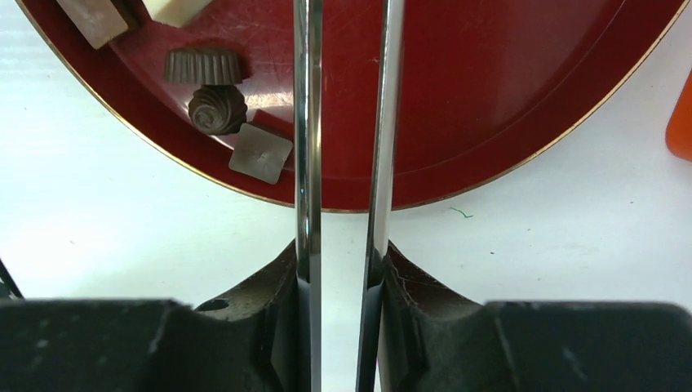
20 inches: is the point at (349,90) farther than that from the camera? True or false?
false
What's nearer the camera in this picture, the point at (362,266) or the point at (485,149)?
the point at (485,149)
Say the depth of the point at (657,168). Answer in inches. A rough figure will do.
8 inches
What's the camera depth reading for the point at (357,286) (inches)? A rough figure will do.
10 inches
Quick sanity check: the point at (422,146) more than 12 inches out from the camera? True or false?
false
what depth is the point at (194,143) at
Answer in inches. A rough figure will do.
7 inches
